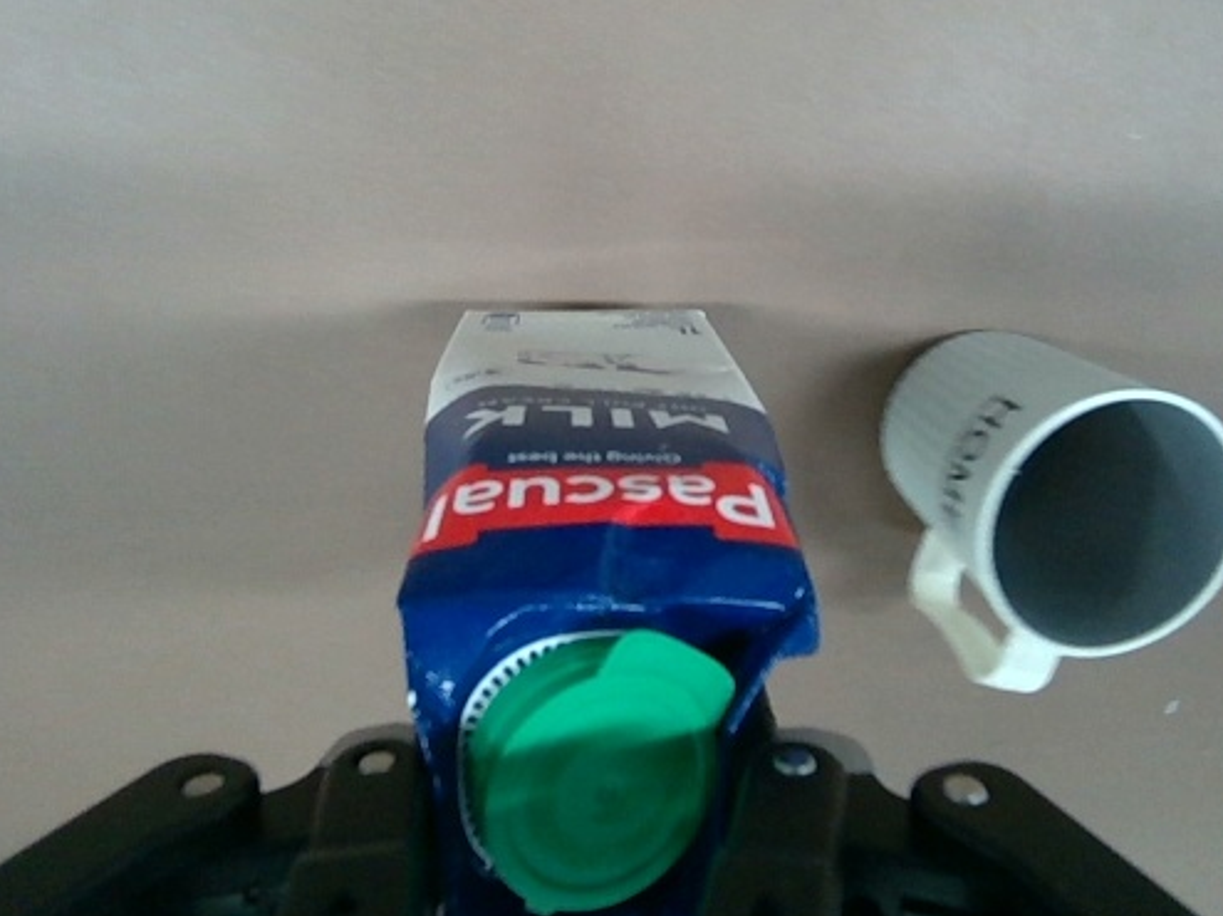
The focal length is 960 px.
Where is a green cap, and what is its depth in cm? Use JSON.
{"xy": [600, 773], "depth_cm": 11.4}
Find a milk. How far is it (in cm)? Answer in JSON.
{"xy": [595, 548], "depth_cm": 12.0}
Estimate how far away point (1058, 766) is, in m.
0.41
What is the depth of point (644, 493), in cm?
13.3
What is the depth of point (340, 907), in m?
0.09
